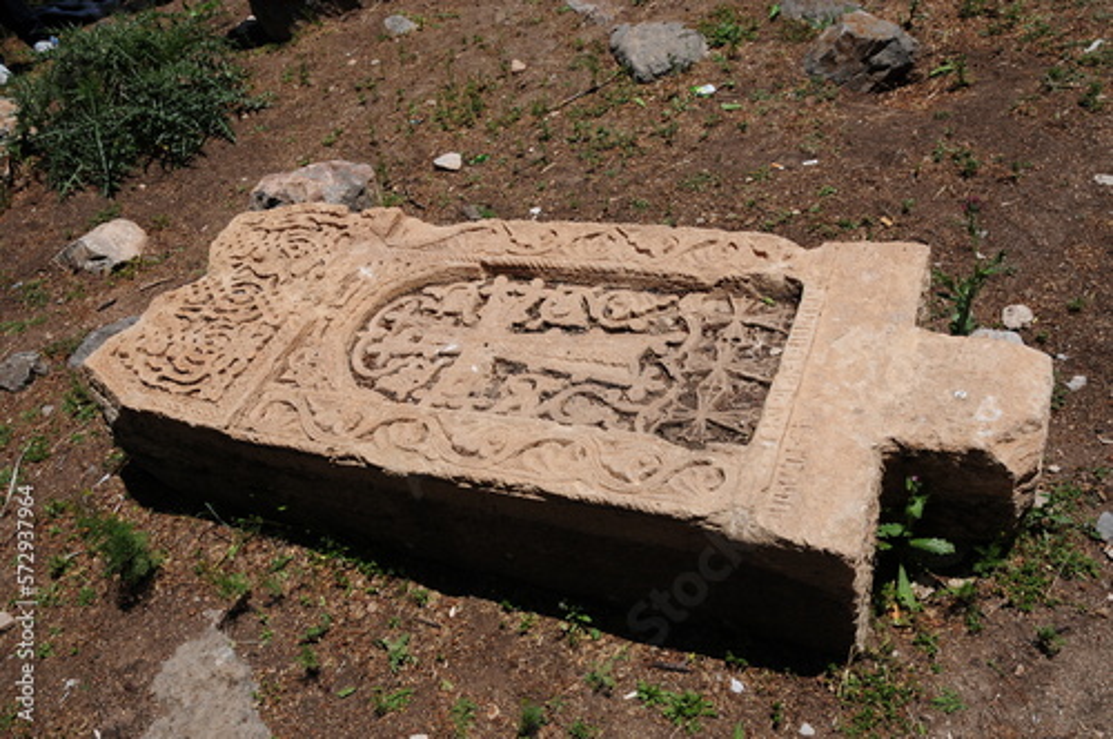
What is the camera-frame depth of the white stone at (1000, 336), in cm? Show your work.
Opposite edges: (971, 333), (1024, 342)
Actual size across the line of sight ≈ 22.0 cm
Apparent size = √((1024 - 971)² + (342 - 333)²) = 54 px
Focal length ≈ 910 px
Distance from the camera = focal length · actual size / apparent size = 910 · 22.0 / 54 = 370.7 cm
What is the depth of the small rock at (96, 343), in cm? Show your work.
Opposite edges: (70, 367), (132, 315)
Actual size across the line of sight ≈ 43.3 cm
Apparent size = √((132 - 70)² + (367 - 315)²) = 81 px
Distance from the camera = focal length · actual size / apparent size = 910 · 43.3 / 81 = 486.5 cm
